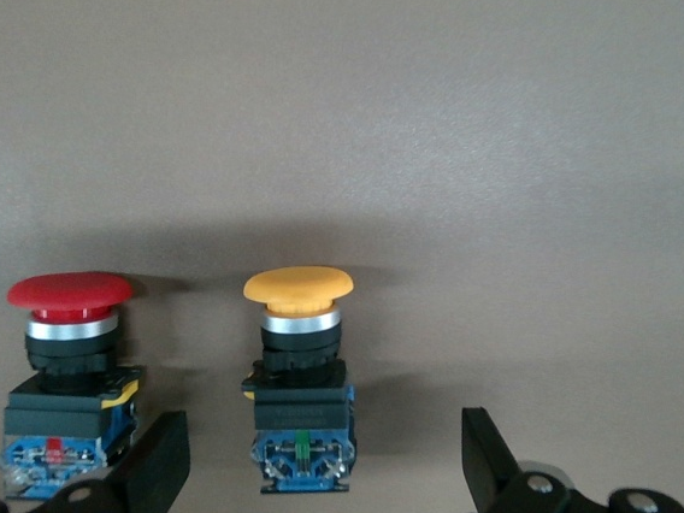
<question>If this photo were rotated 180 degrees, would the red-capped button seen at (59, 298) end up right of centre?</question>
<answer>yes</answer>
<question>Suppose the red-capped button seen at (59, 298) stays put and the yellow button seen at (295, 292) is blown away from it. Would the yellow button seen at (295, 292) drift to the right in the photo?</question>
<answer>yes</answer>
